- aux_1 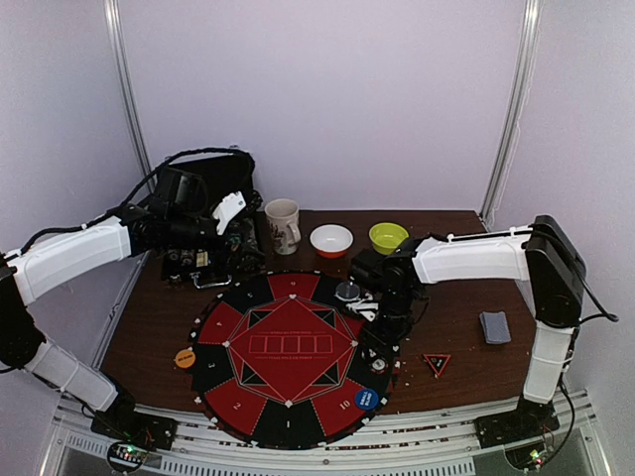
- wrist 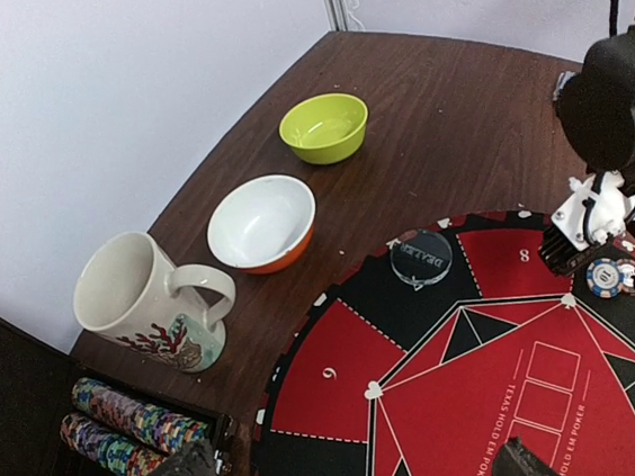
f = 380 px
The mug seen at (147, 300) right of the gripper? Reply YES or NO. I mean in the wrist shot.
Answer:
NO
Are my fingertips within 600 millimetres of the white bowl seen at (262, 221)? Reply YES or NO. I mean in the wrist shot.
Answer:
YES
